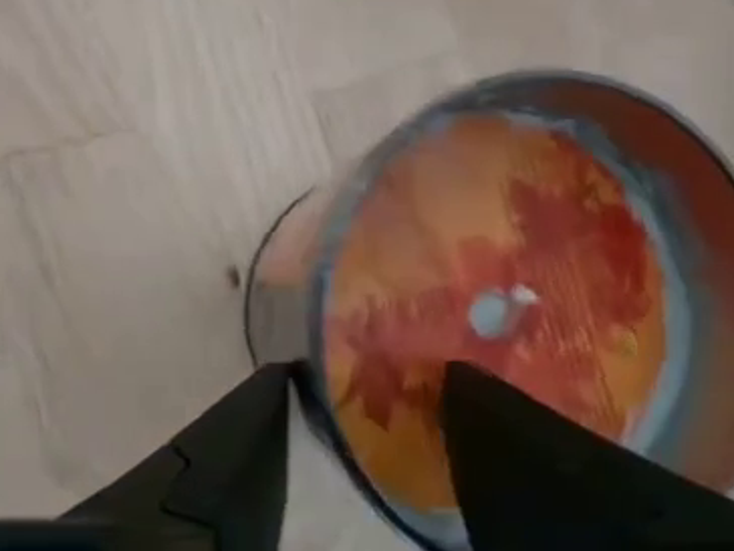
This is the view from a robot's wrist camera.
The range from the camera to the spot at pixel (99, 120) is 16.1 centimetres.
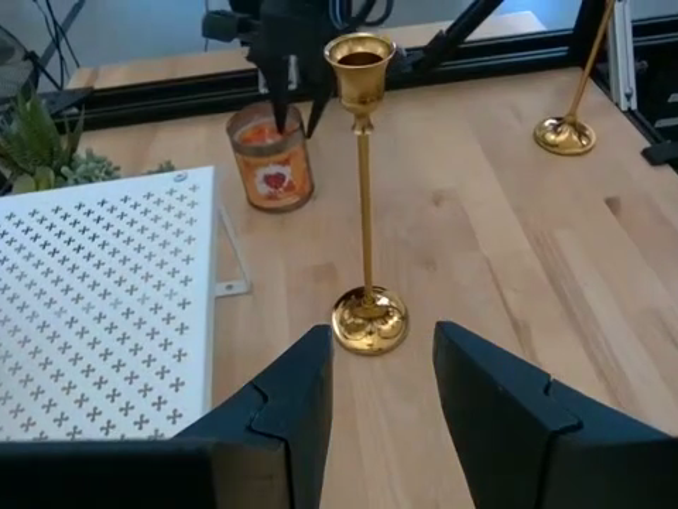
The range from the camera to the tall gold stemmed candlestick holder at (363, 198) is 27.7 centimetres.
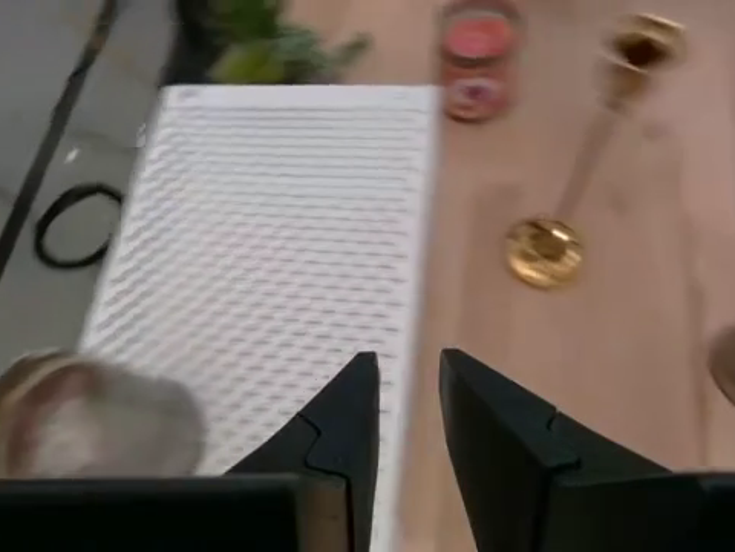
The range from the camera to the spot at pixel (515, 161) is 47.4 centimetres.
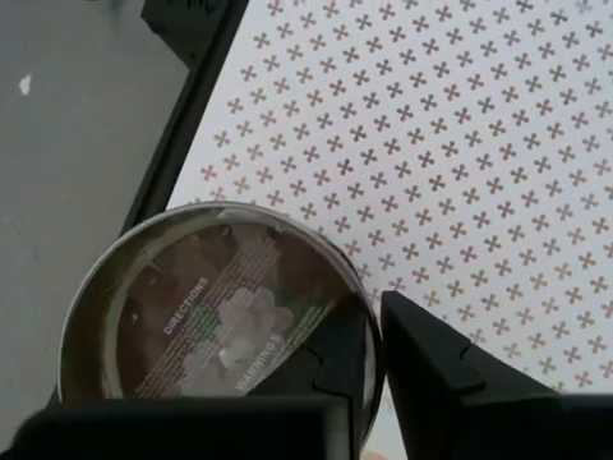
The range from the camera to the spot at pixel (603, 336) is 16.2 centimetres.
